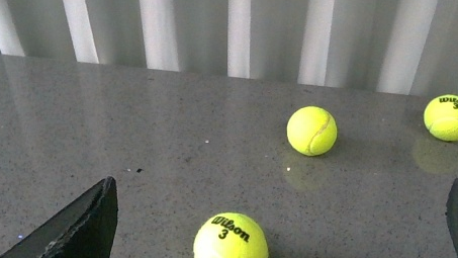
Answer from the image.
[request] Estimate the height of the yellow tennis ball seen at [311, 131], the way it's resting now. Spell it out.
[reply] Six centimetres
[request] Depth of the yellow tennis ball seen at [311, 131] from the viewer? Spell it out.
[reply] Fifty-two centimetres
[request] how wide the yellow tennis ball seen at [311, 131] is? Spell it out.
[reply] Seven centimetres
